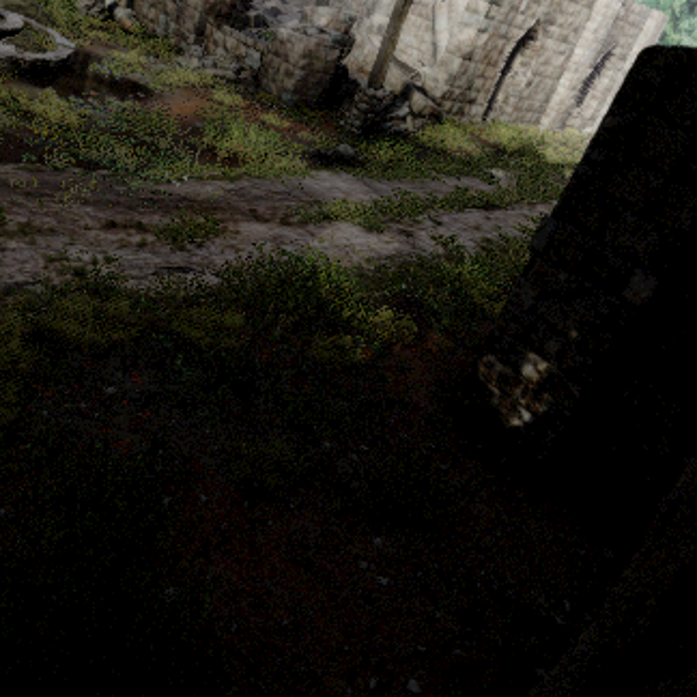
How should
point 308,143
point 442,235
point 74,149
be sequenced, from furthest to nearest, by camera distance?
point 308,143 > point 442,235 > point 74,149

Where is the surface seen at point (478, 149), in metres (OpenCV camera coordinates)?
(4.11, -6.32, 20.91)

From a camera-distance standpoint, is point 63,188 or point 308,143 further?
point 308,143

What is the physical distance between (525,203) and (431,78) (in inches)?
291

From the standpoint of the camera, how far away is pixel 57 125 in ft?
38.2

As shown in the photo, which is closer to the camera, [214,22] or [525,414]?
[525,414]

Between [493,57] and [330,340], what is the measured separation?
1800 cm

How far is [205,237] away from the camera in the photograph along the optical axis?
1013 centimetres

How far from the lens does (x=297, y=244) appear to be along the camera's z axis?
35.5 ft

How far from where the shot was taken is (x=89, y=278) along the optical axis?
816cm

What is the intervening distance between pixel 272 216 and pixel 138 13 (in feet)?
49.1

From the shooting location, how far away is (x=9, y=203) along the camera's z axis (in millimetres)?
9104

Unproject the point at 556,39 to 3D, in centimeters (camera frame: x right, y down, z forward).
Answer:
(790, -1175, 2469)

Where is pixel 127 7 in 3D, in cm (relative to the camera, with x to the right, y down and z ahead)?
(-755, -1175, 2223)

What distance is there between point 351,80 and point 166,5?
7.01m

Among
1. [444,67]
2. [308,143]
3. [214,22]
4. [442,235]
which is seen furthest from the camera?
[444,67]

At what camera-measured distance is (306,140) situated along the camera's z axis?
15.7 meters

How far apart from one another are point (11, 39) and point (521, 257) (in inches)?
470

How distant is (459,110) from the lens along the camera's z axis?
76.3ft

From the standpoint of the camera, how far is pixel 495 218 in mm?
15319

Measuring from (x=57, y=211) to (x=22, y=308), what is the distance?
8.11ft

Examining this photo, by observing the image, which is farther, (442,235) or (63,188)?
(442,235)

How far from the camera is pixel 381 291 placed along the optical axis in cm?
1052
